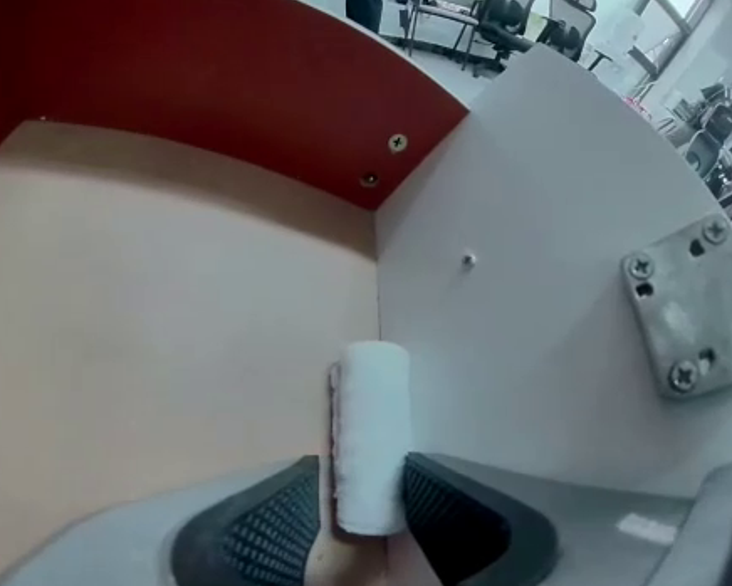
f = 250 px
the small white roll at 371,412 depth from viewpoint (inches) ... 3.8
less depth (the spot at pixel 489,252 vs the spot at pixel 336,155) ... spot at pixel 489,252
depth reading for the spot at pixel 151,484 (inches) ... 2.7
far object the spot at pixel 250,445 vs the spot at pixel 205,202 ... spot at pixel 205,202
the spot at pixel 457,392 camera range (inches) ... 3.8
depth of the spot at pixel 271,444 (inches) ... 3.9
